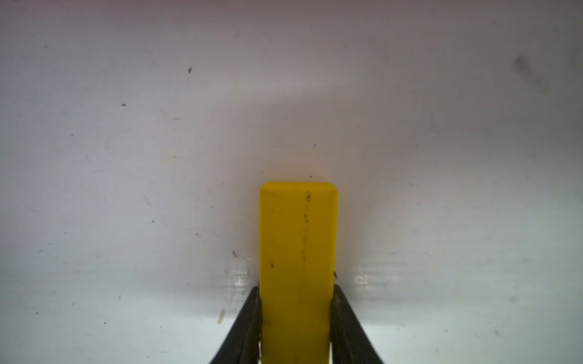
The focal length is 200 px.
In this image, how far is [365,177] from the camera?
0.085 meters

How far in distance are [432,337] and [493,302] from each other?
0.030m

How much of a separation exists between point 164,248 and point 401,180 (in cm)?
10.7

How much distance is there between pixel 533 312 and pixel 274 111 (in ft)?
0.464

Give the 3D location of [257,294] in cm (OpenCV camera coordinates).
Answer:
(-1.4, 4.4, 8.5)

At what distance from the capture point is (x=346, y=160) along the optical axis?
0.084m

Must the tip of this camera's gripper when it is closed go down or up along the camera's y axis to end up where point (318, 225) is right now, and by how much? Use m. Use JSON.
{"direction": "up", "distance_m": 0.036}

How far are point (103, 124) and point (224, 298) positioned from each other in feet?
0.287

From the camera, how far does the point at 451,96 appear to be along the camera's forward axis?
0.259ft

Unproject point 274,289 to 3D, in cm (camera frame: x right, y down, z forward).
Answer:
(-0.6, 3.8, 7.7)

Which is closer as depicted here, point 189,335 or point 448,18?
point 448,18

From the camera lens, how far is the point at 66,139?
0.085 m

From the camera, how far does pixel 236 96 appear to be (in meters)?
0.081

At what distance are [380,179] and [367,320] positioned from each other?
0.063 metres

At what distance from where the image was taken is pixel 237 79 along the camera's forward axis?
3.16 inches

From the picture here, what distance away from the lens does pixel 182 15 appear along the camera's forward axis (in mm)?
77

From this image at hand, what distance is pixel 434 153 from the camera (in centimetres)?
8.2

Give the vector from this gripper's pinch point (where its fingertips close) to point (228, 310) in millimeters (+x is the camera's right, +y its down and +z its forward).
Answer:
(-31, 7, 3)

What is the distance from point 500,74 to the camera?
0.077m

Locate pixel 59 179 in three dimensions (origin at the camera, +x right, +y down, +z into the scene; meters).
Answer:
(-0.100, 0.000, 0.088)

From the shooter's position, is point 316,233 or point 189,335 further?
point 189,335

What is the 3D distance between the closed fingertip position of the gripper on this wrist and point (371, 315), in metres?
0.038

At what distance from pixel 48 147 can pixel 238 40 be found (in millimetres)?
90

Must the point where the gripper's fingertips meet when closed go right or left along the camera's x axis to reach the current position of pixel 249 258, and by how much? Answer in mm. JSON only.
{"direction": "left", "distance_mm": 20}
